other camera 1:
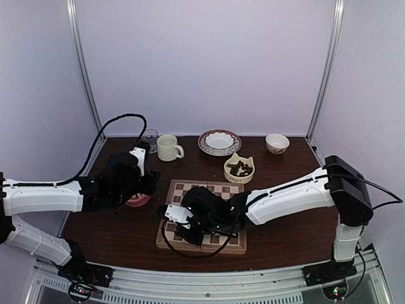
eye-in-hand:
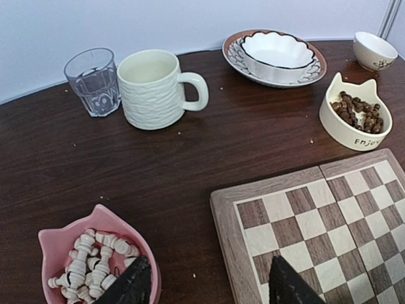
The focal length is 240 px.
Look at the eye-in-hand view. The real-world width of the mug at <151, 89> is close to 117 millimetres.
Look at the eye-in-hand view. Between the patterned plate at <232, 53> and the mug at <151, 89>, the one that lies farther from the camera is the patterned plate.
